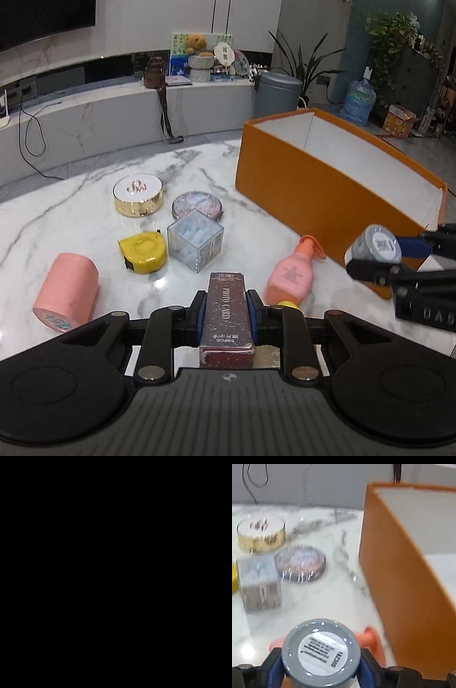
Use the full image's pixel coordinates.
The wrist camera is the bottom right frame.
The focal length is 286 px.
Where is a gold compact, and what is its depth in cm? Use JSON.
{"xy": [260, 532], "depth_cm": 40.7}
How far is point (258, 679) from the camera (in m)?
0.102
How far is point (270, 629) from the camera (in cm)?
30.6
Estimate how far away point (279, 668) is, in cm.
12.1
